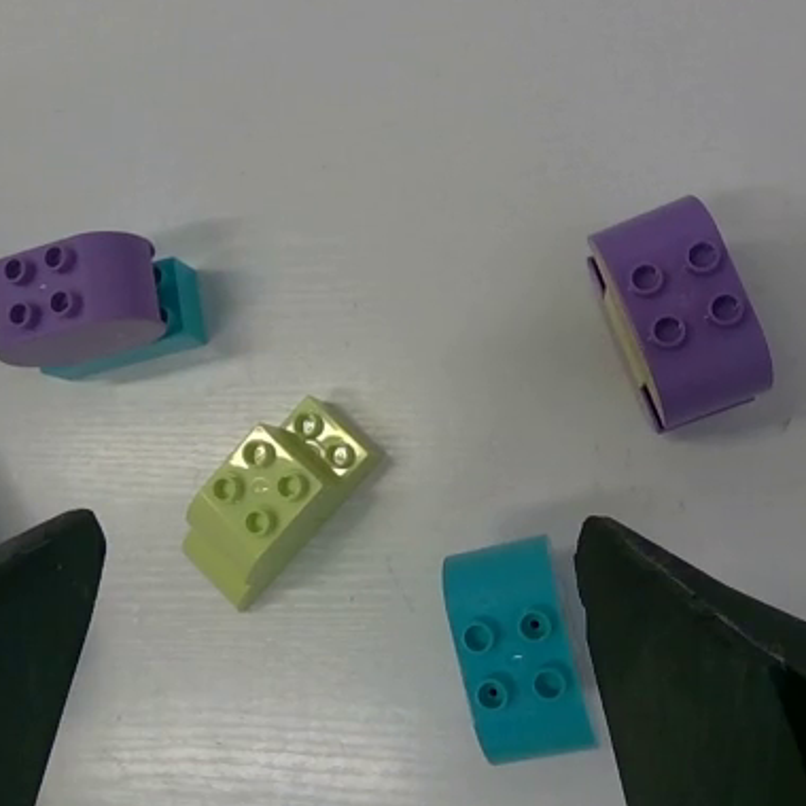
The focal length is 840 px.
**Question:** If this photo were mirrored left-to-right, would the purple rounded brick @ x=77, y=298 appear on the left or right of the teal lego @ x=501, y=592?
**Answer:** Right.

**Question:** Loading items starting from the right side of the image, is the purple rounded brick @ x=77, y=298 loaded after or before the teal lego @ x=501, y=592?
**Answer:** After.

